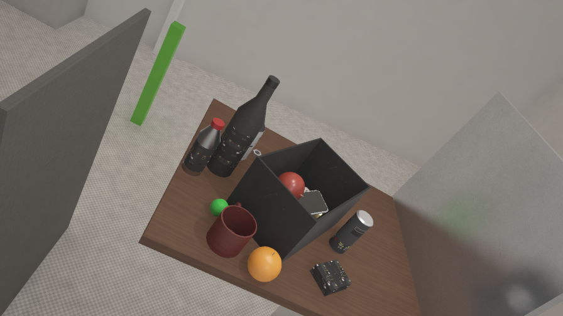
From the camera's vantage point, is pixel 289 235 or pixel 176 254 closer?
pixel 176 254

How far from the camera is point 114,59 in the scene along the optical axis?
3.514 feet

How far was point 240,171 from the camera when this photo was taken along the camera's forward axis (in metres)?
1.11

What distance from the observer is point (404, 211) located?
137.5 cm

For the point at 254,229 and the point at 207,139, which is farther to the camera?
the point at 207,139

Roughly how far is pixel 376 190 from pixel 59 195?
3.551 feet

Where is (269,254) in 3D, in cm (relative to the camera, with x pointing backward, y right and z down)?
(-83.7, -2.6, 20.5)

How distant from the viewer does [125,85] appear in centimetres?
270.4

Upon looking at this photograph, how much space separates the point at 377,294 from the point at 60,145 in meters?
0.91

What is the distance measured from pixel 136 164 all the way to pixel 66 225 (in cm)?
60.3

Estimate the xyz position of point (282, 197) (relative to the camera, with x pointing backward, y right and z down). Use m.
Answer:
(-0.871, 0.002, 0.088)

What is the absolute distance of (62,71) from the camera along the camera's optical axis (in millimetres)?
778

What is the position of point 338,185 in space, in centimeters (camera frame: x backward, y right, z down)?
(-112.2, 16.4, 8.0)

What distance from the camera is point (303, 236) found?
2.814 feet

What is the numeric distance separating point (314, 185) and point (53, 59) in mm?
2164

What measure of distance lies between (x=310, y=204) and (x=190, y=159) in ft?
1.09

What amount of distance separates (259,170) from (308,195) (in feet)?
0.70

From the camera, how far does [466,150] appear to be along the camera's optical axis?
1239 mm

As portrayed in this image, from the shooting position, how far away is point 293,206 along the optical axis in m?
0.86

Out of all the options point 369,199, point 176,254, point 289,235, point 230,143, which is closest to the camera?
point 176,254

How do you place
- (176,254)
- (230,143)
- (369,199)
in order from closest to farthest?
(176,254), (230,143), (369,199)

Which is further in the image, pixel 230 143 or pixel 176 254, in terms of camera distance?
pixel 230 143

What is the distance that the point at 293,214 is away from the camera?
0.86 metres
